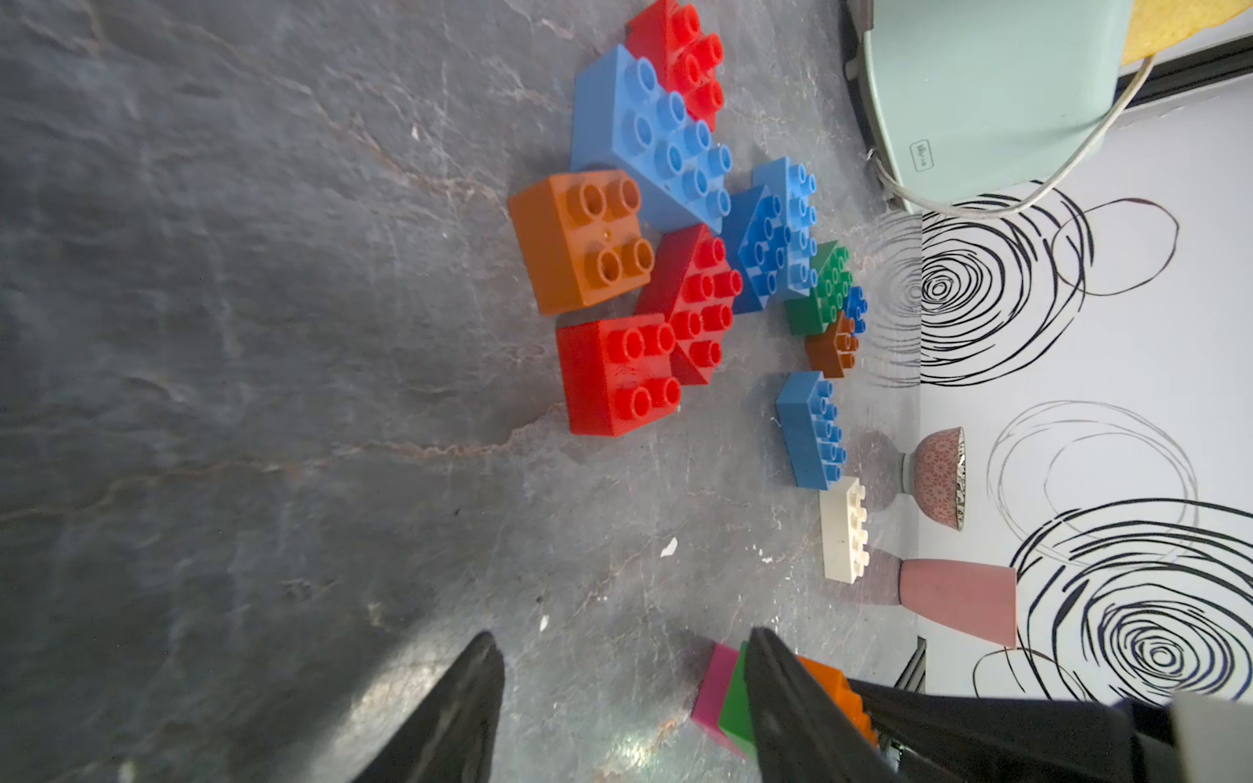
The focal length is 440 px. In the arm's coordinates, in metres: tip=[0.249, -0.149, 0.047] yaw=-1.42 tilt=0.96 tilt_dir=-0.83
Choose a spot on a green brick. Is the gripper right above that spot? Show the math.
Green brick: pixel (811, 314)
Spot straight below the gripper: (511, 592)
Offset right in the image ~ 0.205 m
Offset up in the image ~ 0.097 m
Image right, in the arm's axes = (cos(yaw), sin(yaw)) = (cos(-1.42), sin(-1.42)) = (0.150, -0.989)
Image up, in the arm's axes = (-sin(yaw), cos(yaw)) = (0.989, 0.150)
Move = offset right * image right + offset up * image up = 0.205 * (0.150, -0.989) + 0.097 * (0.989, 0.150) = (0.127, -0.188) m
New position = tip + move = (0.249, -0.149) + (0.127, -0.188) = (0.376, -0.337) m
Distance to move = sqrt(0.127**2 + (-0.188)**2) = 0.227 m
Lined up (within 0.02 m)? 0.227 >= 0.02, so no
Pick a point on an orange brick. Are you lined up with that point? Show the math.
Orange brick: pixel (576, 224)
Spot straight below the gripper: (511, 592)
Offset right in the image ~ 0.007 m
Offset up in the image ~ 0.093 m
Image right, in the arm's axes = (cos(yaw), sin(yaw)) = (cos(-1.42), sin(-1.42)) = (0.150, -0.989)
Image up, in the arm's axes = (-sin(yaw), cos(yaw)) = (0.989, 0.150)
Move = offset right * image right + offset up * image up = 0.007 * (0.150, -0.989) + 0.093 * (0.989, 0.150) = (0.093, 0.007) m
New position = tip + move = (0.249, -0.149) + (0.093, 0.007) = (0.342, -0.142) m
Distance to move = sqrt(0.093**2 + 0.007**2) = 0.093 m
Lined up (within 0.02 m)? 0.093 >= 0.02, so no
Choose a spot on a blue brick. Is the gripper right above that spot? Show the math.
Blue brick: pixel (637, 132)
Spot straight below the gripper: (511, 592)
Offset right in the image ~ 0.028 m
Offset up in the image ~ 0.122 m
Image right, in the arm's axes = (cos(yaw), sin(yaw)) = (cos(-1.42), sin(-1.42)) = (0.150, -0.989)
Image up, in the arm's axes = (-sin(yaw), cos(yaw)) = (0.989, 0.150)
Move = offset right * image right + offset up * image up = 0.028 * (0.150, -0.989) + 0.122 * (0.989, 0.150) = (0.125, -0.009) m
New position = tip + move = (0.249, -0.149) + (0.125, -0.009) = (0.374, -0.158) m
Distance to move = sqrt(0.125**2 + (-0.009)**2) = 0.125 m
Lined up (within 0.02 m)? 0.125 >= 0.02, so no
